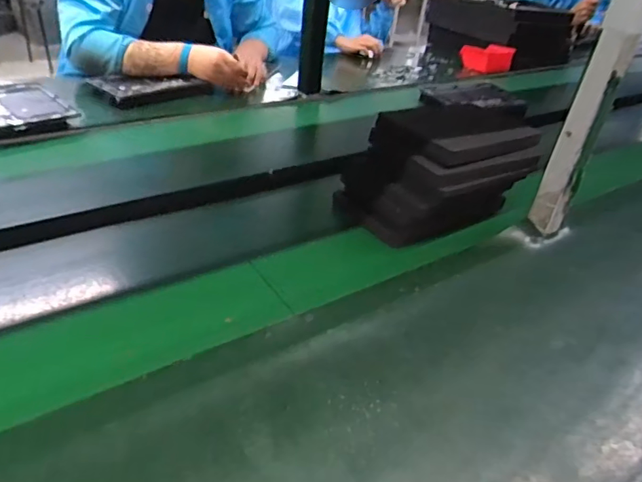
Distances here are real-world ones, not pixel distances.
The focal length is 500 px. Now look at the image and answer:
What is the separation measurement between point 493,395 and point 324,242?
0.30 m

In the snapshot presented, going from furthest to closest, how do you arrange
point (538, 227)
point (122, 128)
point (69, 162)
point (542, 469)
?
point (122, 128) → point (69, 162) → point (538, 227) → point (542, 469)

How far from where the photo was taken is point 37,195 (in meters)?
0.85

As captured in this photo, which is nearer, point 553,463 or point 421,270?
point 553,463

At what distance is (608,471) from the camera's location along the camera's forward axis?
0.51m

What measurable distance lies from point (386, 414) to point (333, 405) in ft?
0.19

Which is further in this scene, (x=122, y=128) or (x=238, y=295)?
(x=122, y=128)

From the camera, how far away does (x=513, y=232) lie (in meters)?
0.79

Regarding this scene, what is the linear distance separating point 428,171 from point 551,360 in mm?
294

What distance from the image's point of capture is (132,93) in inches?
43.19

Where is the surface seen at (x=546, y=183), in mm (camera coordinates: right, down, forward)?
(346, -88, 777)

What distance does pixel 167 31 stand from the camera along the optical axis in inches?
52.20

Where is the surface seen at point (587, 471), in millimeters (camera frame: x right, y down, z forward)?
(264, 229, 500)

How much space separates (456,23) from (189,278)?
4.808 ft

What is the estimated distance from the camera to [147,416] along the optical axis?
0.48 metres

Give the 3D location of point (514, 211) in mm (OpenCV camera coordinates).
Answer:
(319, -48, 832)

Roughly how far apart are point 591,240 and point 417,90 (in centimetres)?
66.6

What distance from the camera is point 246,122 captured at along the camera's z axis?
118.1 cm

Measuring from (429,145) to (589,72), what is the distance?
0.23 m

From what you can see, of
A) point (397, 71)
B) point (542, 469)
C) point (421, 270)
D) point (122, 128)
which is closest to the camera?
point (542, 469)

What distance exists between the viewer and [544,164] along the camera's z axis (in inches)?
30.80

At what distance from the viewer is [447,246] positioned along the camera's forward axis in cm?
75.3
